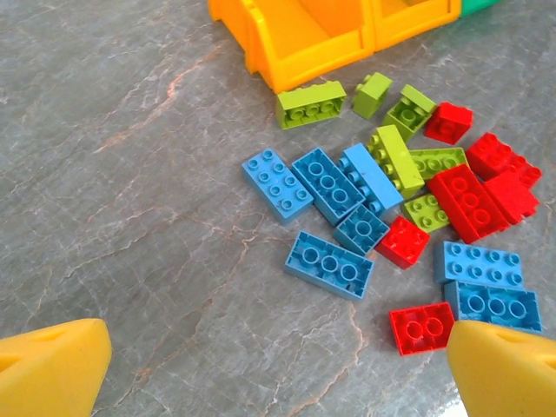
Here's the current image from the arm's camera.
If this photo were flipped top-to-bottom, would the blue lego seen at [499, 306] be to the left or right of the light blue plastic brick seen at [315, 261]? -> right
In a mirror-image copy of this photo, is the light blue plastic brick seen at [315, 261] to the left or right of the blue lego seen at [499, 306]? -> right
